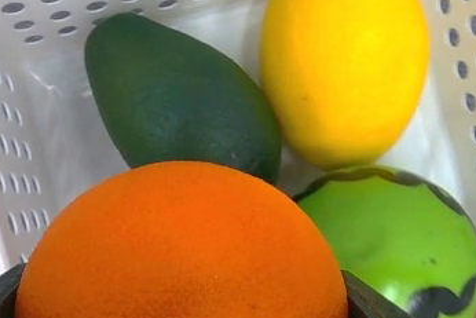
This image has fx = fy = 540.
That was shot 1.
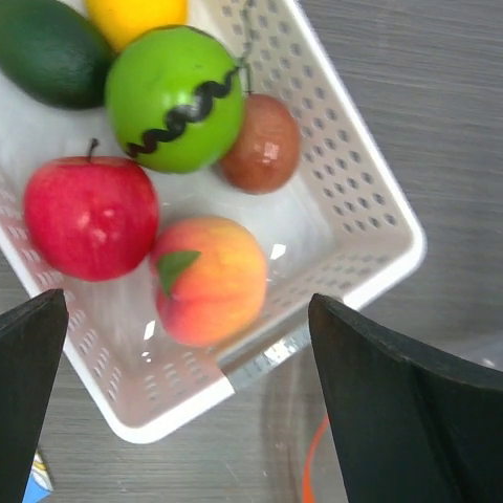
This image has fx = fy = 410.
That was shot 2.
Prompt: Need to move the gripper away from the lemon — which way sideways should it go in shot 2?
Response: Right

